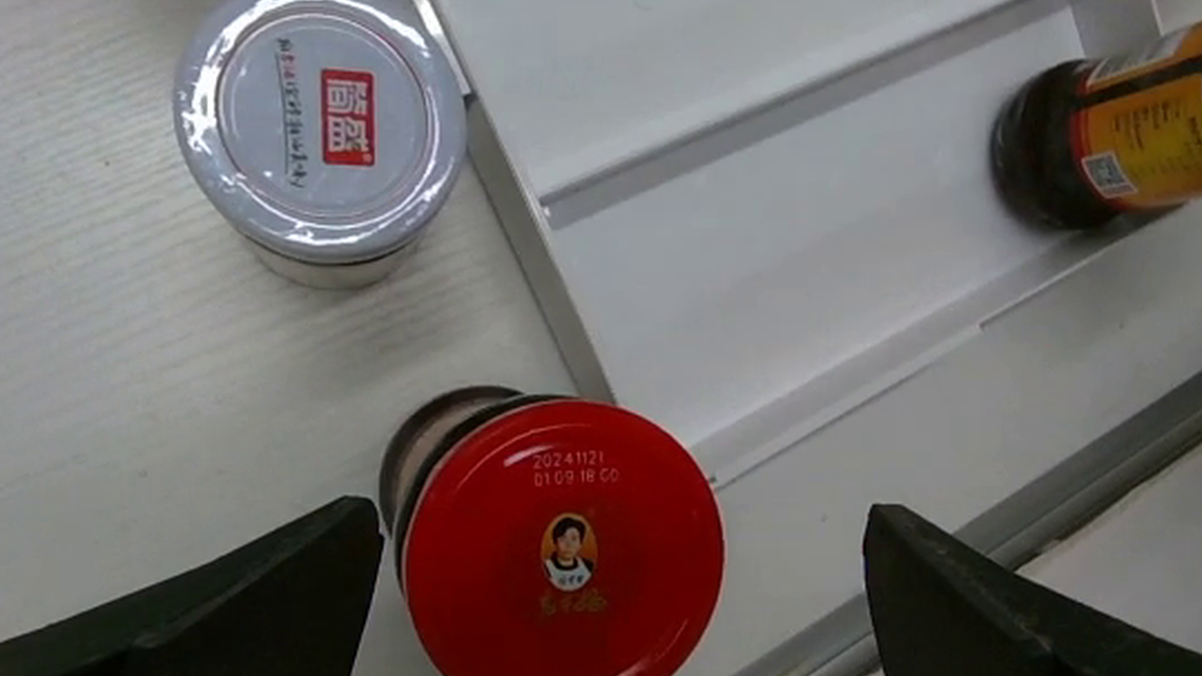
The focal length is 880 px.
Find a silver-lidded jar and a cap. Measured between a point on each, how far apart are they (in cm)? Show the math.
Silver-lidded jar: pixel (320, 114), depth ≈ 18.8 cm
Cap: pixel (563, 543), depth ≈ 17.0 cm
Difference in the image plane ≈ 10.5 cm
Depth difference = 18.8 - 17.0 = 1.8 cm
Total distance = √(difference in the image plane² + depth difference²) = √(10.5² + 1.8²) = 10.7 cm
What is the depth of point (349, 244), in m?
0.19
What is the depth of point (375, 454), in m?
0.29
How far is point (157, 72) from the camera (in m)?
0.26
